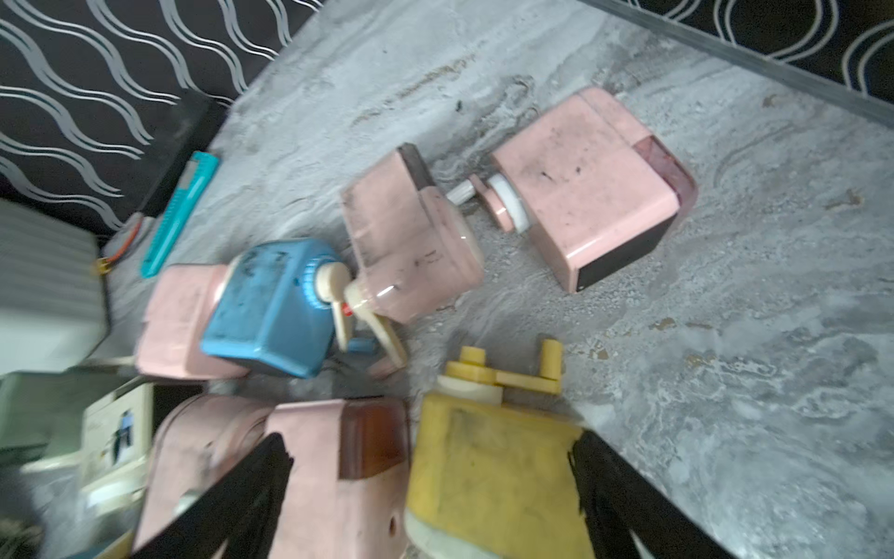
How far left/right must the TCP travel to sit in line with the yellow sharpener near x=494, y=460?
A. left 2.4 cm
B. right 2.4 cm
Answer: B
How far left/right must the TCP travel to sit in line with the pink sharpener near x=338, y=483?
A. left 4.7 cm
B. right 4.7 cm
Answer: A
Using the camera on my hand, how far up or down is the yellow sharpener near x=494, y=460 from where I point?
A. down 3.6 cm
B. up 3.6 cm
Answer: A
